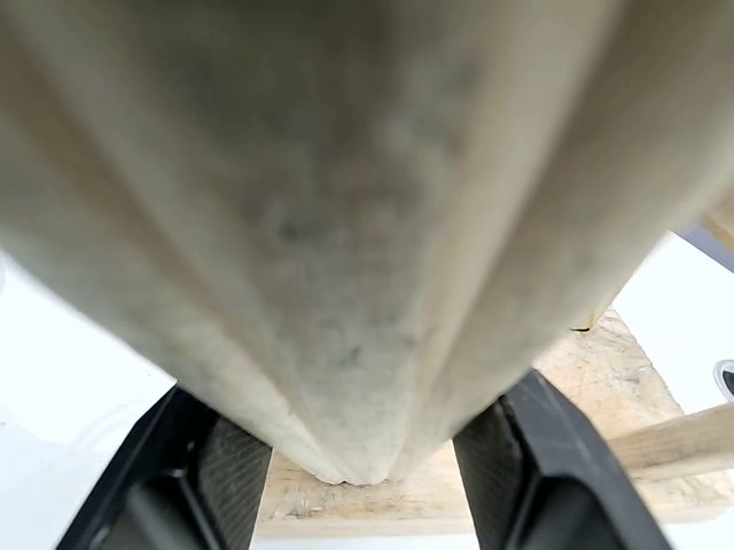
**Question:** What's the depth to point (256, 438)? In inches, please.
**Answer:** 2.9 inches

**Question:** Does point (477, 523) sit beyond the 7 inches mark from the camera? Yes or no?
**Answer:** No

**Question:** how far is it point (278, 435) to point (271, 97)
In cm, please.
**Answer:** 6.1 centimetres

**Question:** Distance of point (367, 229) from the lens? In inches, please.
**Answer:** 1.6 inches

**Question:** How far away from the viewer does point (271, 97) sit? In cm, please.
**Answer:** 3.2 centimetres

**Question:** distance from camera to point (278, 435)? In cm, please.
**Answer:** 7.1 centimetres

